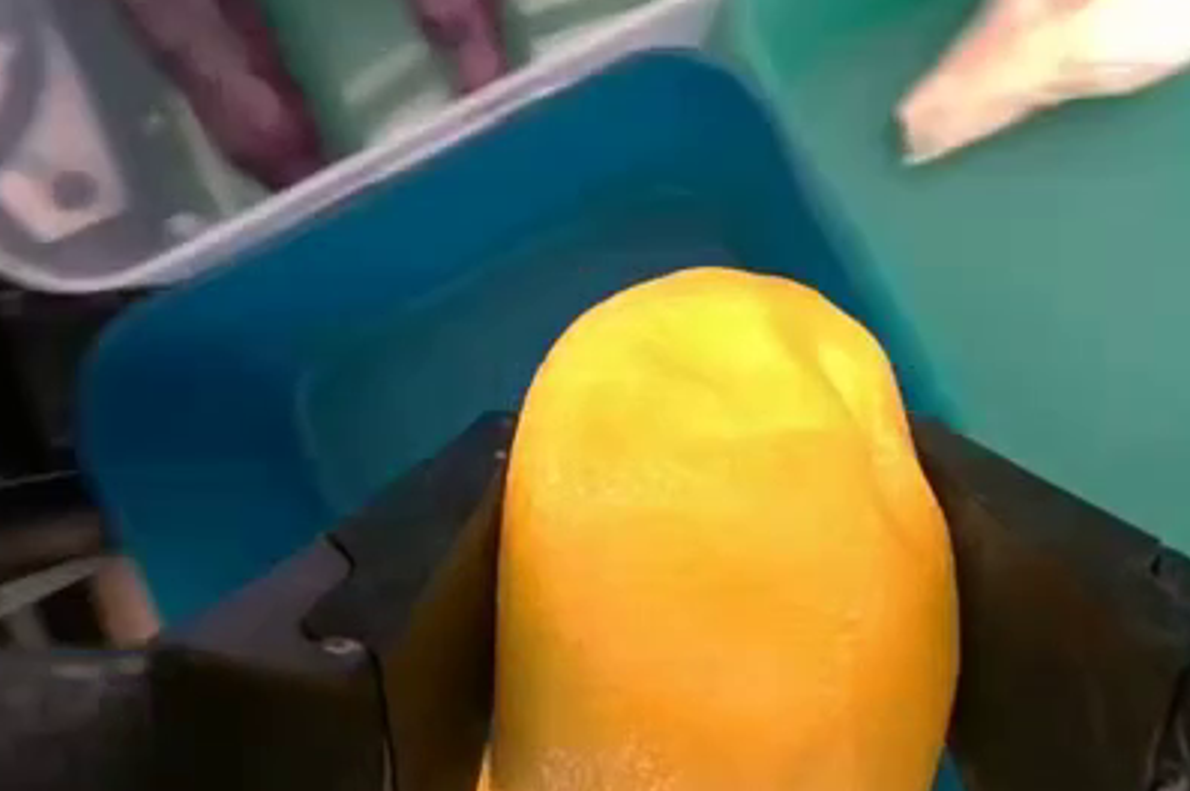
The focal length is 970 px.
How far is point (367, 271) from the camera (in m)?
0.193
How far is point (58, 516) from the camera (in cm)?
17.7
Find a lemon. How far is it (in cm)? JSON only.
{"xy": [723, 549], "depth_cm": 7.5}
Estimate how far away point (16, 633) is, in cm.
20.2
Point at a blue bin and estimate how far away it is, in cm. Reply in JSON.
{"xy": [307, 352], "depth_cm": 22.2}
